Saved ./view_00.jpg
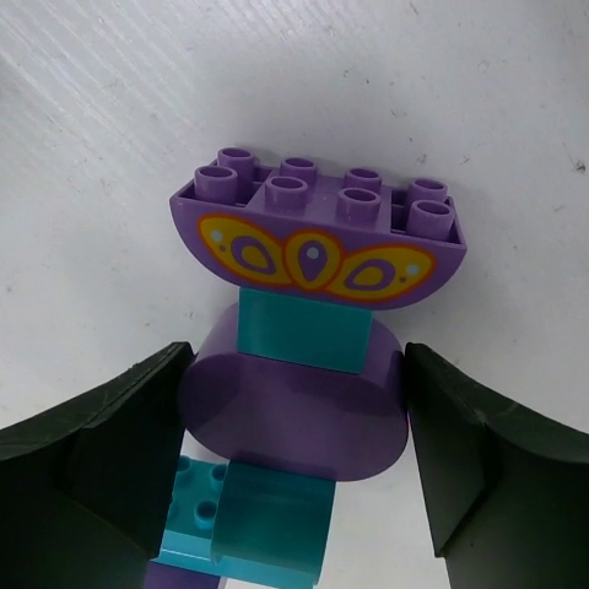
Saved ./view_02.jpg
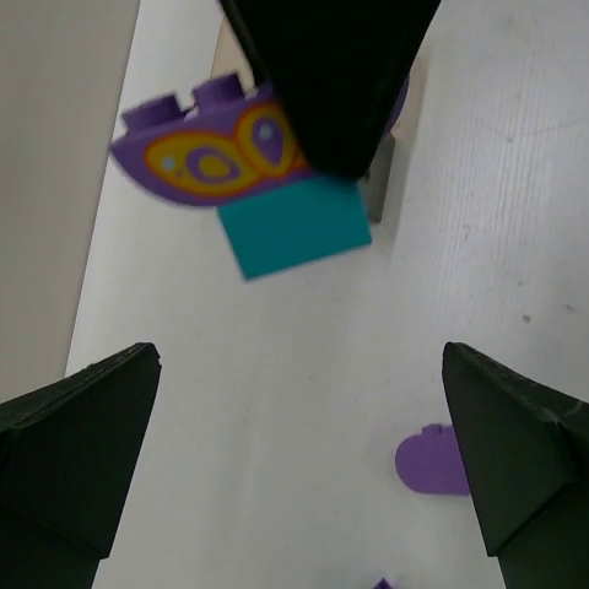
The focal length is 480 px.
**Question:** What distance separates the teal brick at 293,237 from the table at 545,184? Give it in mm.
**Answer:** 281 mm.

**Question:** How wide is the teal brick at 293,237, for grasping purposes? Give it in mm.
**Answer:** 19 mm.

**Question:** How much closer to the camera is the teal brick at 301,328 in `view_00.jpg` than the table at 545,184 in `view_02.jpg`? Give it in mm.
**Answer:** 216 mm.

